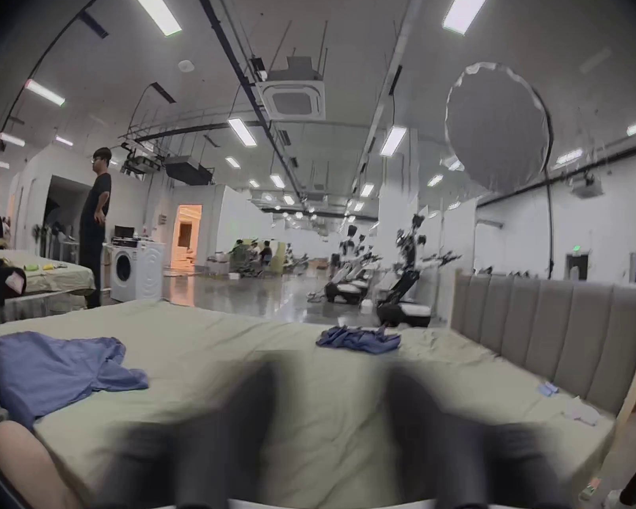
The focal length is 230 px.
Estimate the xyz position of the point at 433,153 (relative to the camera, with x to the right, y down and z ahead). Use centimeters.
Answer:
(420.3, -374.9, 703.6)

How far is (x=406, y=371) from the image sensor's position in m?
0.667

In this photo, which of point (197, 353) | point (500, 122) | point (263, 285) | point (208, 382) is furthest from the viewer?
point (263, 285)

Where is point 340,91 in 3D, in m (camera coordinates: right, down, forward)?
(0.552, -4.382, 5.026)

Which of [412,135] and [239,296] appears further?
[412,135]

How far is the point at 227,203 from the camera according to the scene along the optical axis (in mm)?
7668

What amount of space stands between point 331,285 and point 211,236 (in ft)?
16.699

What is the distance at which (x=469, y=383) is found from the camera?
1.755 feet

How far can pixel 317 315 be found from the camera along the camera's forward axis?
133.62 inches

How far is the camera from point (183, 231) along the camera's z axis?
7.571 metres

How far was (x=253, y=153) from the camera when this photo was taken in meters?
8.258

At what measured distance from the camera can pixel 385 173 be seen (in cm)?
654.1

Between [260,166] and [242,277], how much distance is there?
4560mm

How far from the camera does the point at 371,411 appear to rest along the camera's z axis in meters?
0.446

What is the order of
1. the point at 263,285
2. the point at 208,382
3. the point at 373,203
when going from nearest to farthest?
the point at 208,382 < the point at 263,285 < the point at 373,203

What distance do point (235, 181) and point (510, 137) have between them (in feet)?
30.175

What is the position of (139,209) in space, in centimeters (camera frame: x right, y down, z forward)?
(-634.4, -160.8, 628.0)

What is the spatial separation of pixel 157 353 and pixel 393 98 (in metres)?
6.804

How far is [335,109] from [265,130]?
2546mm

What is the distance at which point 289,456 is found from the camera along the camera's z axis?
29.1 centimetres

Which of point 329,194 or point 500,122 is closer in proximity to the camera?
point 500,122

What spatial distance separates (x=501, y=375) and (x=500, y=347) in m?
0.242

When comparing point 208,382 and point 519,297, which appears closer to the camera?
point 208,382
